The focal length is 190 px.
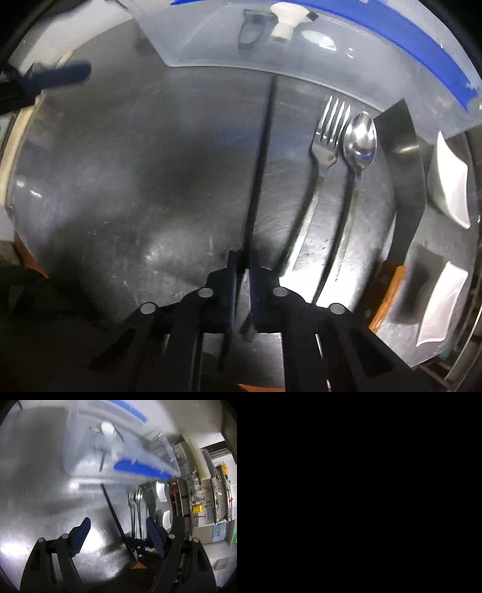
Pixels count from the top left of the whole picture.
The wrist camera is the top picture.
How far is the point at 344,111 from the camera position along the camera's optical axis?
0.453ft

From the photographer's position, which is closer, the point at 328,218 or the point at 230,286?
the point at 230,286

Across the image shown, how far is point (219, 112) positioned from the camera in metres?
0.145

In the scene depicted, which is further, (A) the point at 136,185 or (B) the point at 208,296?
(A) the point at 136,185

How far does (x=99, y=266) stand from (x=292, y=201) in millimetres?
180

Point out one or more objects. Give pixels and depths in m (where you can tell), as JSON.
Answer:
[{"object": "spoon", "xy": [360, 141]}, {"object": "fork", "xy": [328, 135], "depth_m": 0.135}, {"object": "black chopstick", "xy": [262, 168], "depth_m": 0.136}]

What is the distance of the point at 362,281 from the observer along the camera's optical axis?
120 mm

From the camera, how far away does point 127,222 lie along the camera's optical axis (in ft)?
0.442

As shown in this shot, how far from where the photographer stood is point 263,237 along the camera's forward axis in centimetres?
12.8

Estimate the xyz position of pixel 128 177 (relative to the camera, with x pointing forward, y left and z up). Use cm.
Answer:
(14.0, 9.7, 2.4)

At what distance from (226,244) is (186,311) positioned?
68 millimetres

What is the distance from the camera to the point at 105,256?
0.132m

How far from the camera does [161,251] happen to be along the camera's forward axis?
0.426 feet

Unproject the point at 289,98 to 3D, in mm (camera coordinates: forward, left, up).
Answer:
(144, -45, 97)

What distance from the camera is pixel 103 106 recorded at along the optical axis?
0.159m

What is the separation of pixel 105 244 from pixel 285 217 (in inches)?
6.15

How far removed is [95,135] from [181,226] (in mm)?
158
